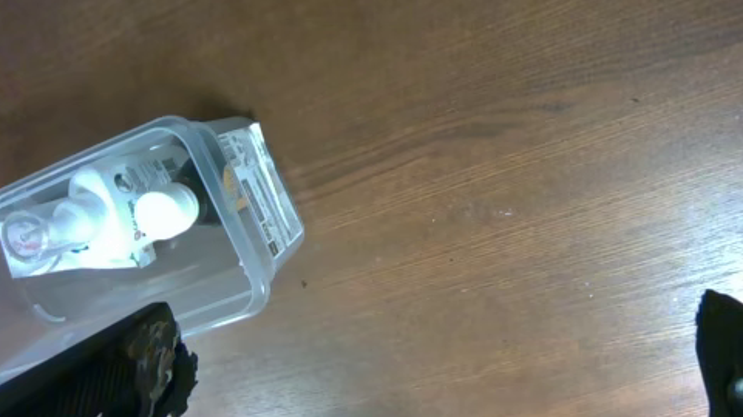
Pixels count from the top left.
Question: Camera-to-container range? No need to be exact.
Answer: 48 cm.

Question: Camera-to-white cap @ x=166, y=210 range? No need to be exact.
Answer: 29 cm.

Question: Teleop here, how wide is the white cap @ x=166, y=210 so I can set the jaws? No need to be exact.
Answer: 4 cm.

